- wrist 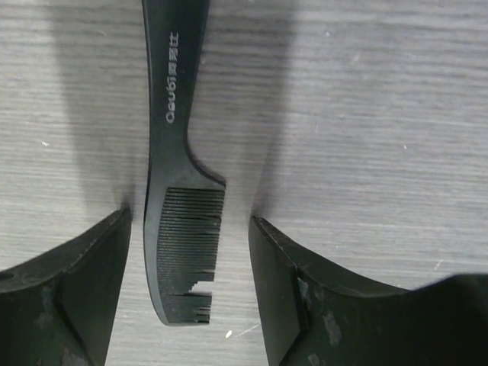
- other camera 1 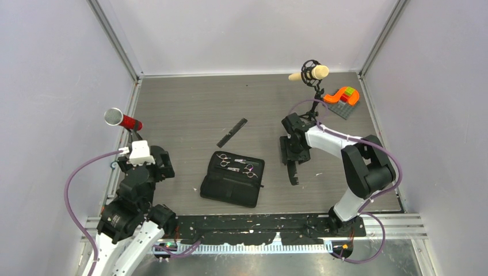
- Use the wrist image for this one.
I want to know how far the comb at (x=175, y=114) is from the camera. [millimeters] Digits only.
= 118
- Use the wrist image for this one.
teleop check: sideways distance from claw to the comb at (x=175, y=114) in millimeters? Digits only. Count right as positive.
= -4
